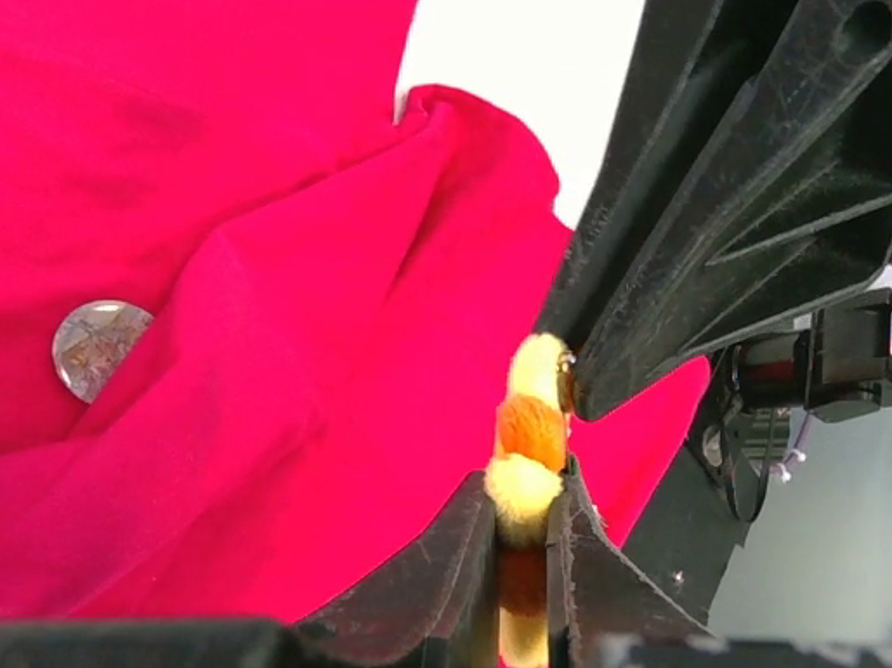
Q1. To put the red cloth located at (x=106, y=139) at the image centre by turning the camera, should the camera turn left or right?
A1. left

Q2. Which way must the camera pan, right or left, for the round mottled metal disc to arrive at the middle of the frame?
A2. left

Q3. If the round mottled metal disc were dragged vertically to the bottom of the photo, would the bottom-left quarter contain it?
A3. yes

